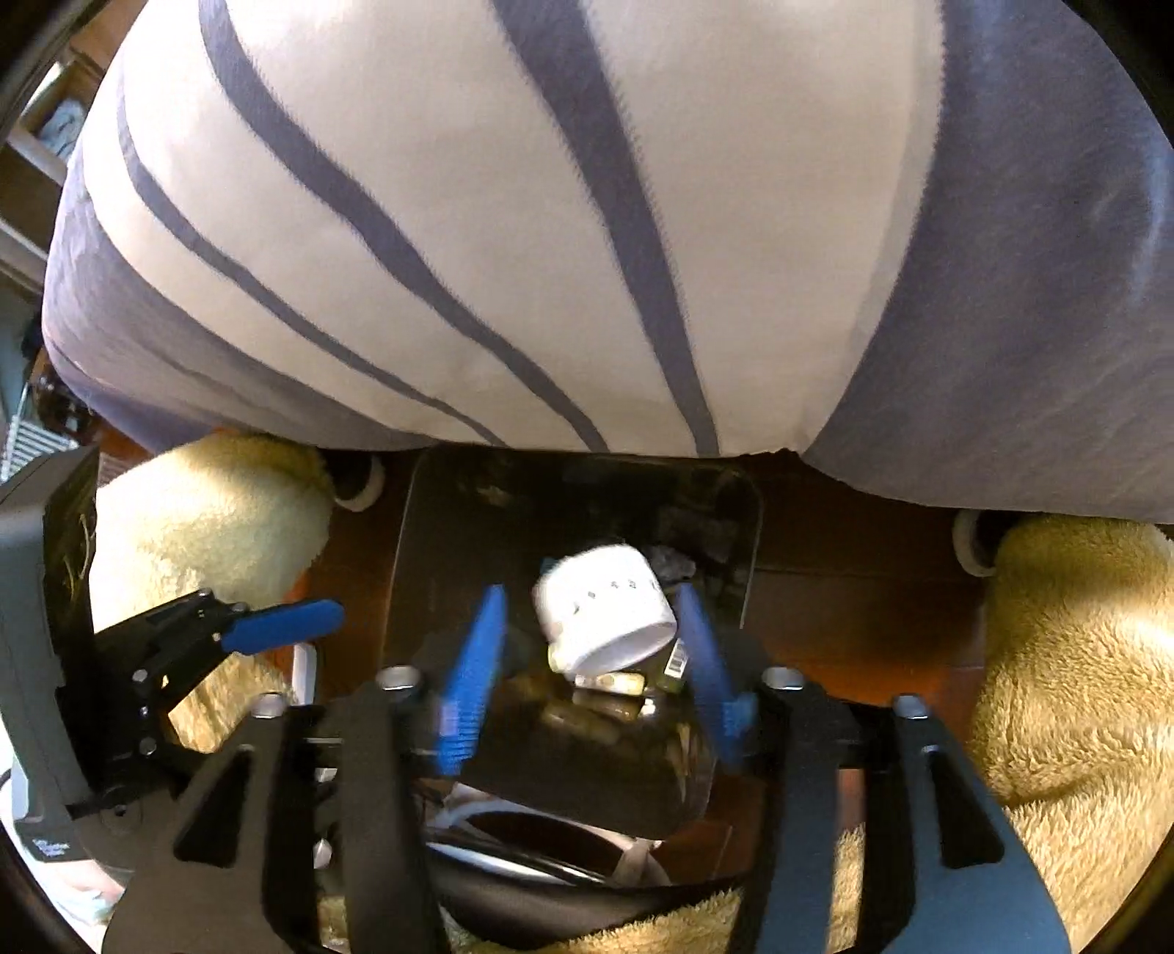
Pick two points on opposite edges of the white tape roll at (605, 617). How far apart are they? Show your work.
True span ~ 2.8 cm
Edges: (542, 629), (662, 591)
Span in the image = sqrt((662 - 542)**2 + (629 - 591)**2) = 126 px
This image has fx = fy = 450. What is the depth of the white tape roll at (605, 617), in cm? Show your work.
Depth = focal length * true span / span in the image = 450 * 2.8 / 126 = 10.0 cm
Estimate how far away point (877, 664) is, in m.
0.346
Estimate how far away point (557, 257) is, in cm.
8.0
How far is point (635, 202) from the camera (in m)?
0.061
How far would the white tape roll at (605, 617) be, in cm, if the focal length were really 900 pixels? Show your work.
Depth = focal length * true span / span in the image = 900 * 2.8 / 126 = 20.0 cm
